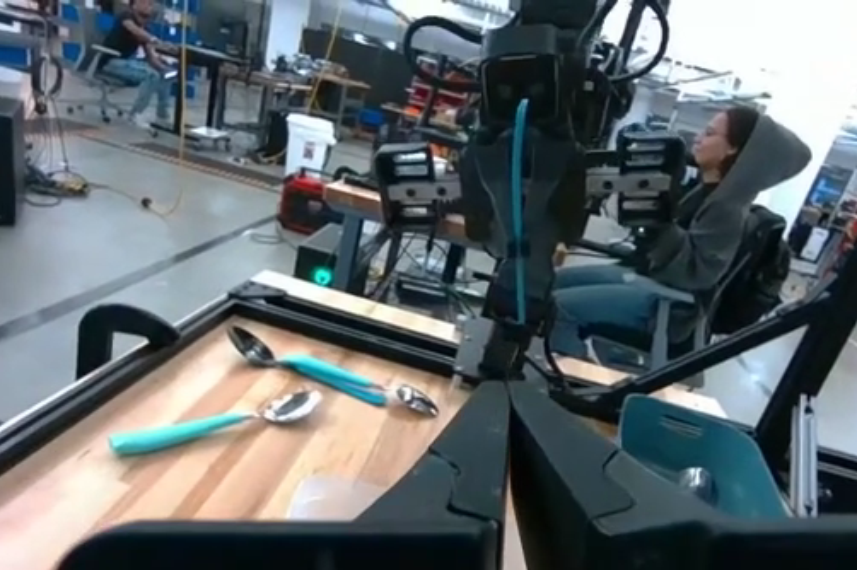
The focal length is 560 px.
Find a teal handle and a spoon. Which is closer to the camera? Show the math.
Teal handle: pixel (137, 442), depth: about 45.8 cm
Spoon: pixel (289, 408), depth: about 56.4 cm
Depths: 45.8 < 56.4
Closer to the camera: teal handle
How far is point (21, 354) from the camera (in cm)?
195.0
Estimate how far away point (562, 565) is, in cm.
6.9
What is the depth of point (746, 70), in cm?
462.3
